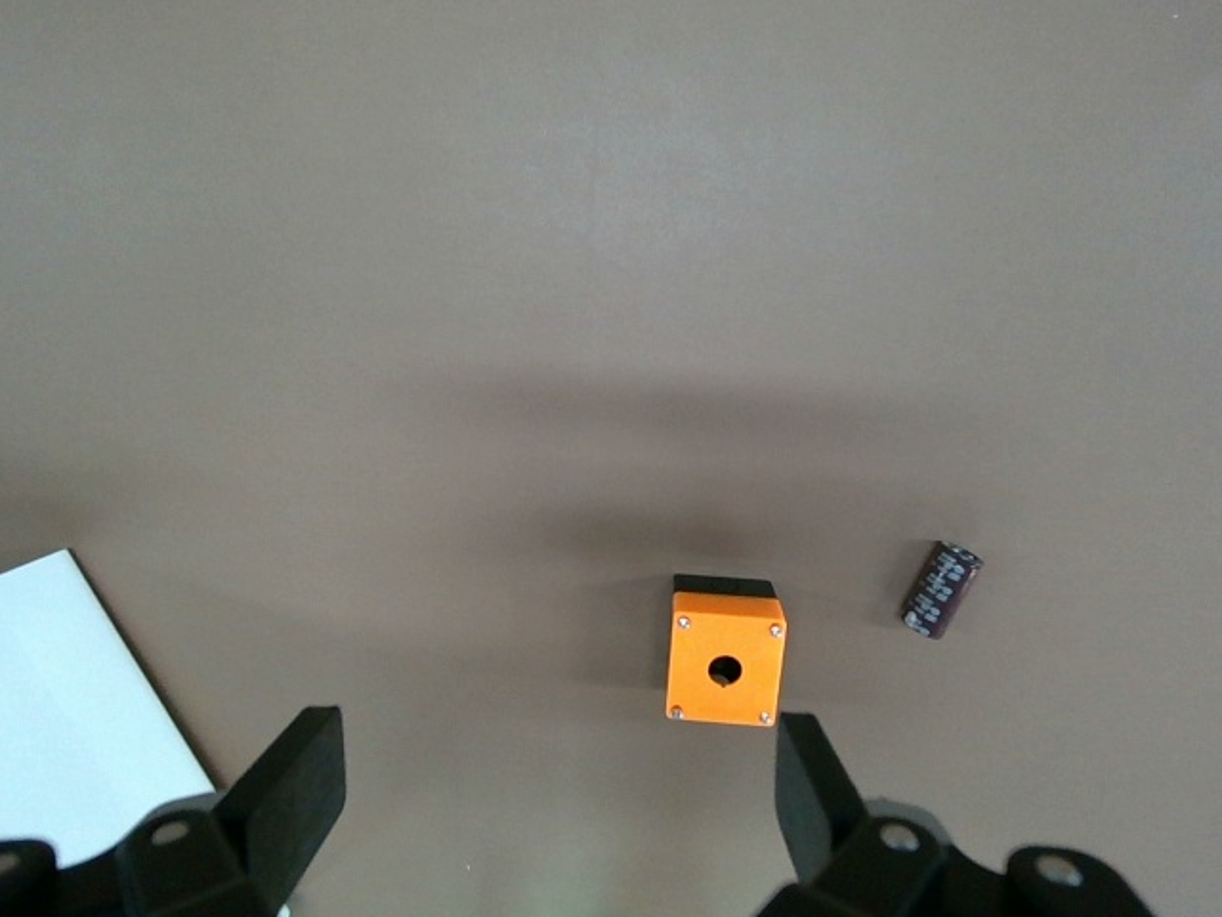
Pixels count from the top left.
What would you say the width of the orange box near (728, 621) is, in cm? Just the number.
7.3

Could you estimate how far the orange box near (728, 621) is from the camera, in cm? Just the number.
46.6

